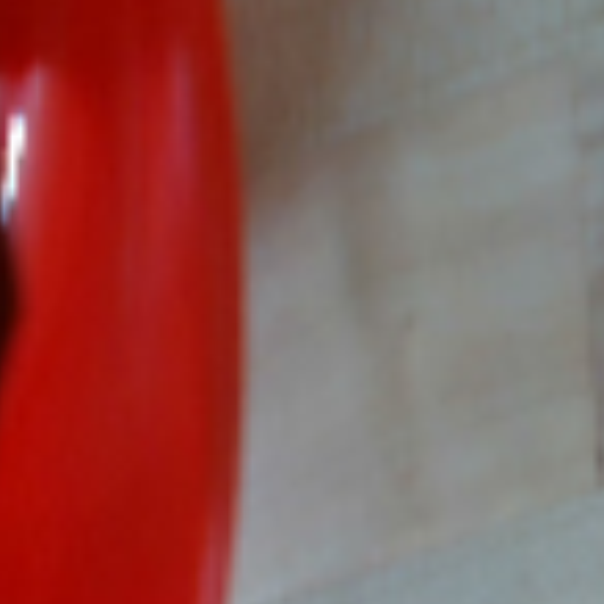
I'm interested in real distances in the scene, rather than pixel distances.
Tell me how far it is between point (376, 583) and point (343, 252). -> Approx. 28 mm.
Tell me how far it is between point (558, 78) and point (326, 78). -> Approx. 20 mm.
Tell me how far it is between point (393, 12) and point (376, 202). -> Approx. 13 mm.
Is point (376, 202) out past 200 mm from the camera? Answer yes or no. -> No.
